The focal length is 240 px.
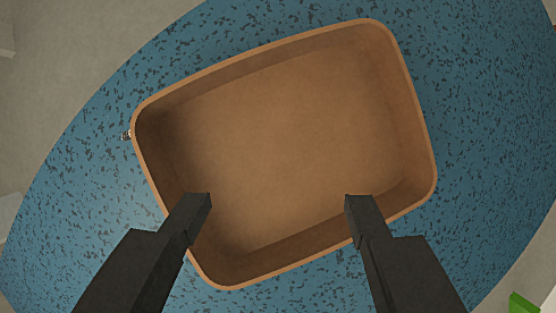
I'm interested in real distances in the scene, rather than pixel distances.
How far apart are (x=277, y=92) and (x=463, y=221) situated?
0.41 meters

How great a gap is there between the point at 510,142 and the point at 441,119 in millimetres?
232

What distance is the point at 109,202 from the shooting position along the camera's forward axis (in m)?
0.31

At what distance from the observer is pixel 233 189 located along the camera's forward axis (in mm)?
313

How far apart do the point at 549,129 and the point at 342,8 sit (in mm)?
685

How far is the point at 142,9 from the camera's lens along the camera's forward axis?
90.4 cm

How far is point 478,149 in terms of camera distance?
33.7 centimetres

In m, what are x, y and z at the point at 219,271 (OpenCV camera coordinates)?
(-0.078, 0.146, 0.278)

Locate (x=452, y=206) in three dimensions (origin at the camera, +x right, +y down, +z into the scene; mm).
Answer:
(311, 90, 345)

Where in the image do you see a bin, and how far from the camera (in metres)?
(287, 147), 0.312 metres

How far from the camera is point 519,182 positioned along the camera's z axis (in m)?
0.36

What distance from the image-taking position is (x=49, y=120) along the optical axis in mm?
918

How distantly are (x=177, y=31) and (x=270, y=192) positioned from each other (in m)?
0.26

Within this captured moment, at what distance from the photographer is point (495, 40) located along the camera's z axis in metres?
0.32

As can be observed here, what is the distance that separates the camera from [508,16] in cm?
31.3

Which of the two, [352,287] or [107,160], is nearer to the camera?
[107,160]

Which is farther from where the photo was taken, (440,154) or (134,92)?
(440,154)
